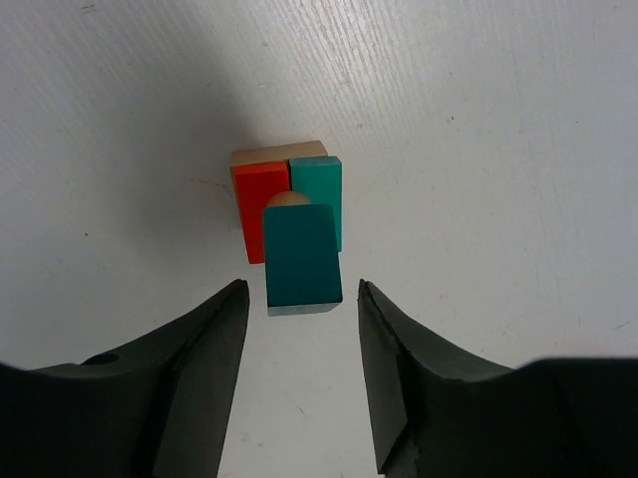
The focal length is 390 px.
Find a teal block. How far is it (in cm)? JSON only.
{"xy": [300, 238], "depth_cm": 13.5}
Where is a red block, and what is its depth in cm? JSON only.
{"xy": [257, 183], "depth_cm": 18.5}
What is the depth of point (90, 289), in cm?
23.9
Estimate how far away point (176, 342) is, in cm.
8.6
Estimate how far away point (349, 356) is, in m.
0.30
